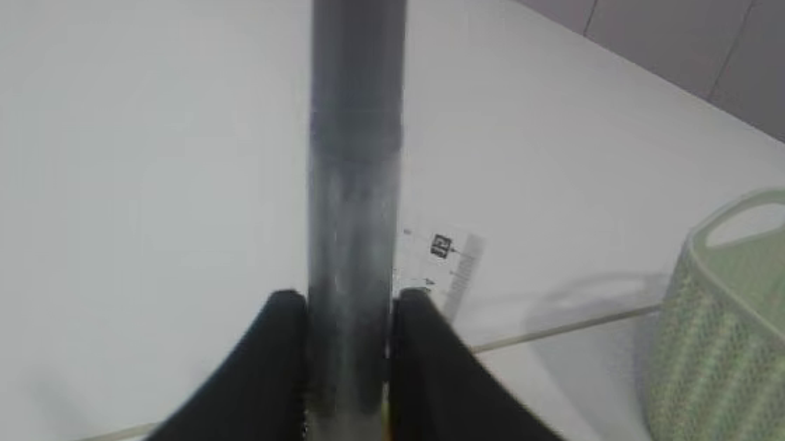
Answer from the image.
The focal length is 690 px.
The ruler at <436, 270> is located 0.050m from the end effector's fingertips.
